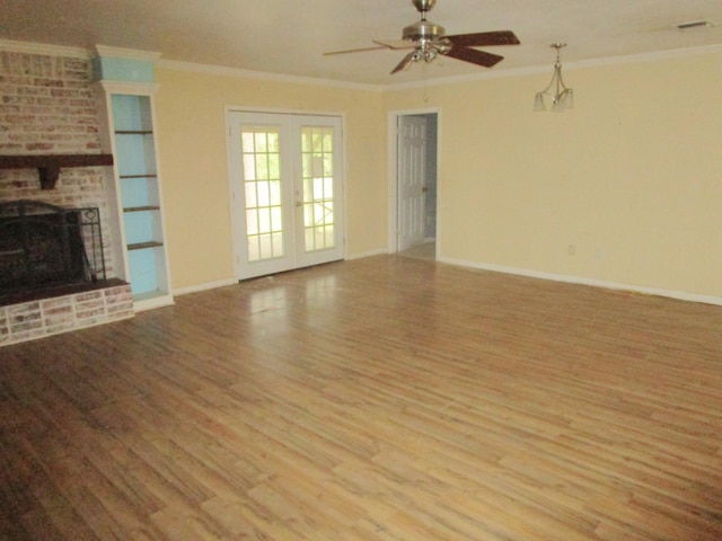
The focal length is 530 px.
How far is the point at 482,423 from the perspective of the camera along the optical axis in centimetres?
307

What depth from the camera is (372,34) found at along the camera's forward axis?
13.8 feet

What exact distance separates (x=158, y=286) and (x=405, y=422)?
3.61 meters

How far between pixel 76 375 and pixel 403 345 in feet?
8.01

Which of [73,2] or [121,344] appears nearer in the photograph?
[73,2]

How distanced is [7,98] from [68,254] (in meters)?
1.40

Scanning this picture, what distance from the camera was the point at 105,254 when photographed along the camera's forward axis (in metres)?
5.21

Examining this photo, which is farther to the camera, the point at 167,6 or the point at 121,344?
the point at 121,344

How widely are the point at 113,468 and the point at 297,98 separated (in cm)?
504

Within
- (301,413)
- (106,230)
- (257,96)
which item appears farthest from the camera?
(257,96)

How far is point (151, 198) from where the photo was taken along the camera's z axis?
5.41 m

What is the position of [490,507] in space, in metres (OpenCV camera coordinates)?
(0.57, 1.05, 2.33)

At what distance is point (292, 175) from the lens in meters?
6.68

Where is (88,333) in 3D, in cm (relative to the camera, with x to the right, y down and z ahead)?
(-241, 55, 467)

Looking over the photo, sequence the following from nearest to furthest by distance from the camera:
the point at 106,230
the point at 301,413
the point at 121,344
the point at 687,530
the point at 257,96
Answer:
the point at 687,530
the point at 301,413
the point at 121,344
the point at 106,230
the point at 257,96

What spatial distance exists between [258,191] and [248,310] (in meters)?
1.76

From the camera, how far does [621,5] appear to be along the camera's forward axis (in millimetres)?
3463

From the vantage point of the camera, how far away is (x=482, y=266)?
7035 mm

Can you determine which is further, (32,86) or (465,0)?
(32,86)

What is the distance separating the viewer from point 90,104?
496 cm

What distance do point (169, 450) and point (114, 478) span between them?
308 mm

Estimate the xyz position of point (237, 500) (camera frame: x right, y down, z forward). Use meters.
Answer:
(-0.56, 1.05, 2.41)

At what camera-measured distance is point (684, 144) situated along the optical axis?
5242 mm
